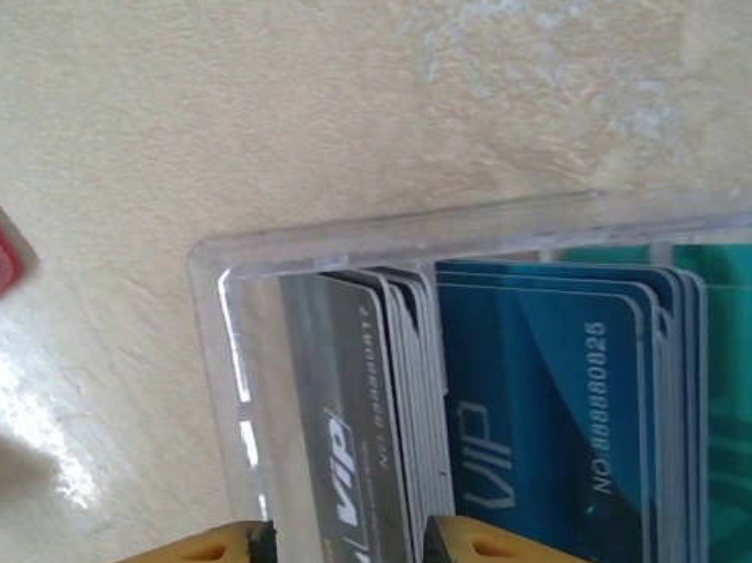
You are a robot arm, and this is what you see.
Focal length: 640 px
Horizontally in the camera view, the space between the grey card at (x=358, y=401) and the cards at (x=546, y=418) lies on which side of the cards at (x=546, y=418), right or left?
a: left b: right

a

To crop the cards at (x=546, y=418) out of this picture while leaving the grey card at (x=358, y=401) in, which edge, right or left, should the crop come from?
a: left b: right

b

If the image were rotated by two quarter turns, would the box at (x=217, y=266) sit on the left or right?
a: right b: left

a

